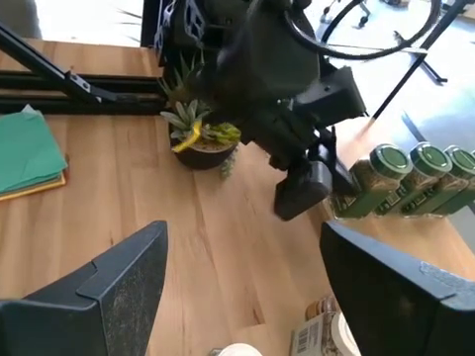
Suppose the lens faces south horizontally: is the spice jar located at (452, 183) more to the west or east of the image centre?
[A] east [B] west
[B]

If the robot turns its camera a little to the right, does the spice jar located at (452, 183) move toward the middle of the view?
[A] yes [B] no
[A]

